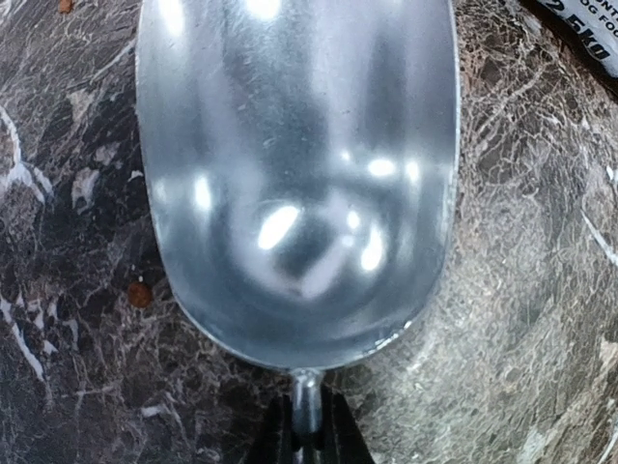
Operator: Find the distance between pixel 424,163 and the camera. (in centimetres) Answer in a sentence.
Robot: In this image, the depth of pixel 424,163 is roughly 10 centimetres.
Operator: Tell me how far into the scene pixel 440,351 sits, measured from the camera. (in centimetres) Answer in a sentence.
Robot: From the viewpoint of this photo, pixel 440,351 is 10 centimetres away.
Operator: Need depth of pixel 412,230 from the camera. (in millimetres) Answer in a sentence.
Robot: The range from the camera to pixel 412,230 is 97 millimetres.
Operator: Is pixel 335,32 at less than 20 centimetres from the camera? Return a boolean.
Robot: True
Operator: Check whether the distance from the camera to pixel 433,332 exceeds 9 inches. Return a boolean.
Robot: False
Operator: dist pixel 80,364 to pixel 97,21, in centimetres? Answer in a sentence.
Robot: In the real scene, pixel 80,364 and pixel 97,21 are separated by 14 centimetres, point to point.
